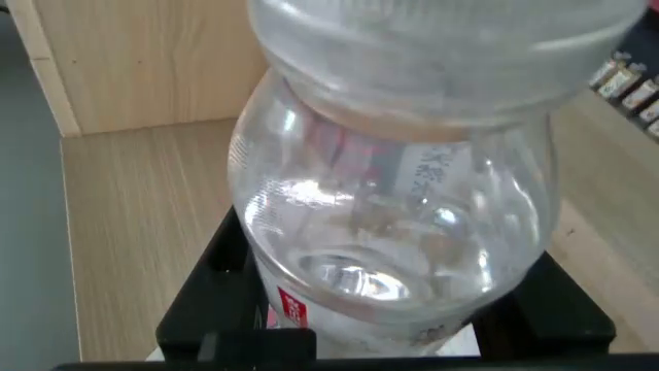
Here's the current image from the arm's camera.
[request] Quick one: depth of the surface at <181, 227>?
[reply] 16.5 inches
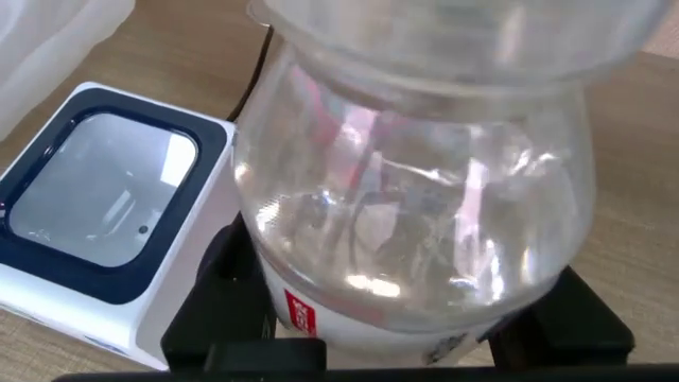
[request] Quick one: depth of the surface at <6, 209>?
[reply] 5.8 inches
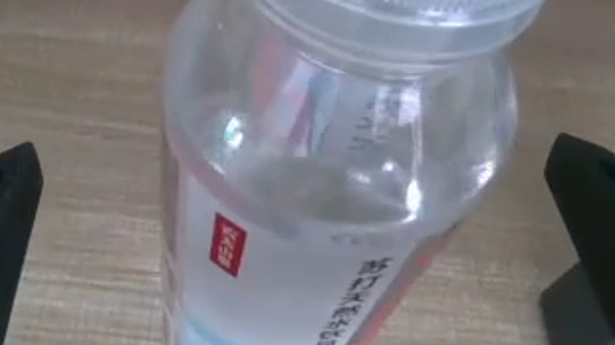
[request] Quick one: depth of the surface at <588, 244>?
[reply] 4.4 inches
